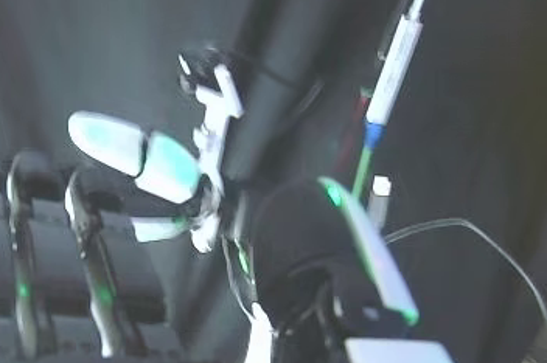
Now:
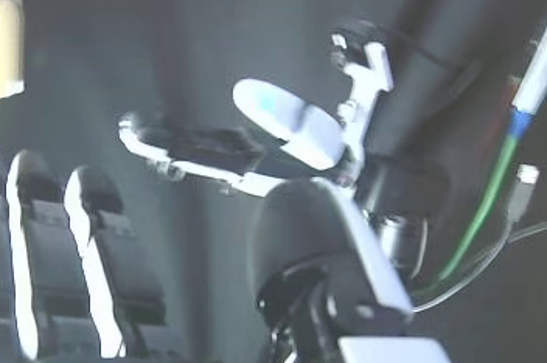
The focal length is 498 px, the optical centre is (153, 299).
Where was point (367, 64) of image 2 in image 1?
[216, 90]
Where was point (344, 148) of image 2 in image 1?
[201, 177]
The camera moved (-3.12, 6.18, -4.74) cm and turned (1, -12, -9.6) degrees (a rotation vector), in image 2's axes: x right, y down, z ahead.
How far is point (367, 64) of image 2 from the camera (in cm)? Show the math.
Match in image 1: (216, 90)
Lens distortion: too large to triangulate
Depth by eye ≈ 42.8 cm
